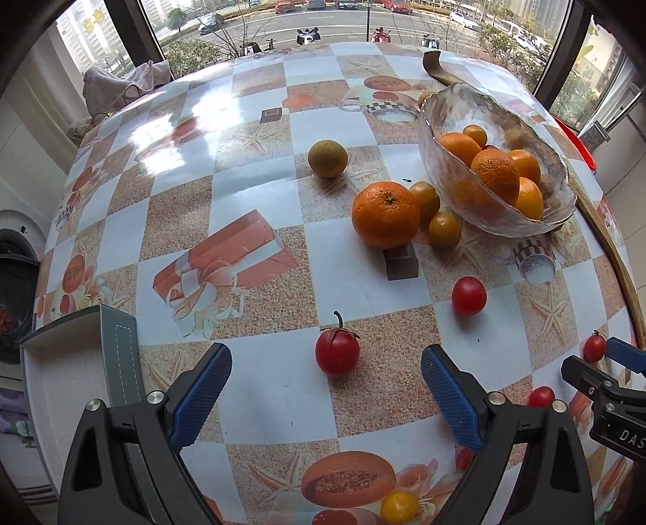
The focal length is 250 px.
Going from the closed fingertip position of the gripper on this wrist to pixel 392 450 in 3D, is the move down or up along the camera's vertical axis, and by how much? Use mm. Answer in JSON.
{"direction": "down", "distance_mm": 61}

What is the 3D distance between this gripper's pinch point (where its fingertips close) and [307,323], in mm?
14

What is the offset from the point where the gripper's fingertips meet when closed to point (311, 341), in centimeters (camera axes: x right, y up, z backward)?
(-0.7, 0.0, -0.1)

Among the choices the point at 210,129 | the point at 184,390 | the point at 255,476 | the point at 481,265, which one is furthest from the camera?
the point at 210,129

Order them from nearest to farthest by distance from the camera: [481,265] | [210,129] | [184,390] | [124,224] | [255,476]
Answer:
[184,390], [255,476], [481,265], [124,224], [210,129]

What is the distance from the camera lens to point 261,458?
110 mm

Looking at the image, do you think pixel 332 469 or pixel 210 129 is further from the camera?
pixel 210 129

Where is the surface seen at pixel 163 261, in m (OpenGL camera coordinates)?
(-0.117, 0.010, -0.152)

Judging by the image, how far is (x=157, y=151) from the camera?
0.20 meters

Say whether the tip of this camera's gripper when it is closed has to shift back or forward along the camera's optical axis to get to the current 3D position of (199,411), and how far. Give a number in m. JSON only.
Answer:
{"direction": "back", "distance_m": 0.058}

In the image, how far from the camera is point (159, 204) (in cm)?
17.0

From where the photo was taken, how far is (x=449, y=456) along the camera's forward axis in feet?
0.34

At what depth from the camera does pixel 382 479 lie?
0.10 metres

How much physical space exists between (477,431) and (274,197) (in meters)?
0.17

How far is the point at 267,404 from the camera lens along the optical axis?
121mm

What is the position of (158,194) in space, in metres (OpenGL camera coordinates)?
(-0.145, 0.071, -0.173)

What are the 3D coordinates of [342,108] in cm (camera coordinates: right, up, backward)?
(1.6, 15.6, -19.3)

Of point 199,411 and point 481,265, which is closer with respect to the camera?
point 199,411

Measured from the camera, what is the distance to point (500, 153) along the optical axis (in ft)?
0.32

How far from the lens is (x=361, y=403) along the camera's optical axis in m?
0.12

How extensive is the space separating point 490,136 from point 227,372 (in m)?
0.26

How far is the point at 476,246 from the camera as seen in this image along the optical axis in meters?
0.14

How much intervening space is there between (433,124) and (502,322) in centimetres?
14.9

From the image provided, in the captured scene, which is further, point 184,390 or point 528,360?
point 528,360

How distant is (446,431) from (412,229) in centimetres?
11.7

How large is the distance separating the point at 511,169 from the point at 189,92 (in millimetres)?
361

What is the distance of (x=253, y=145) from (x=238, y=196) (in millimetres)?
55
